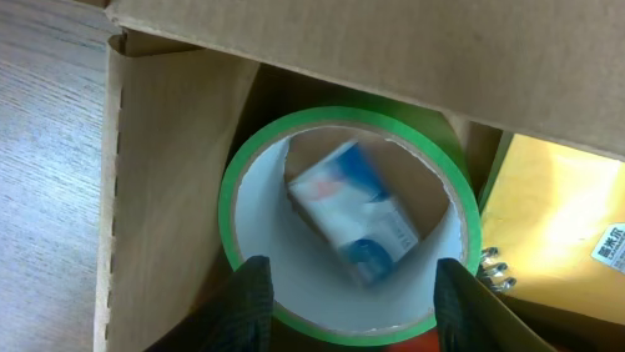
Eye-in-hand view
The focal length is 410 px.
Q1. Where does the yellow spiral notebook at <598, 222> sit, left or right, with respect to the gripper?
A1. right

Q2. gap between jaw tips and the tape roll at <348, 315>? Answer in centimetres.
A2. 6.8

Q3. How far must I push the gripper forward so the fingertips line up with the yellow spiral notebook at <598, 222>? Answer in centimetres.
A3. 4.8

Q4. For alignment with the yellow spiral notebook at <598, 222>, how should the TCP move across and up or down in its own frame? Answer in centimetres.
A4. right by 8.9, down by 2.2

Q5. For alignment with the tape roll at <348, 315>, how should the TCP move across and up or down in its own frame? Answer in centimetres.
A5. left by 0.2, down by 5.7

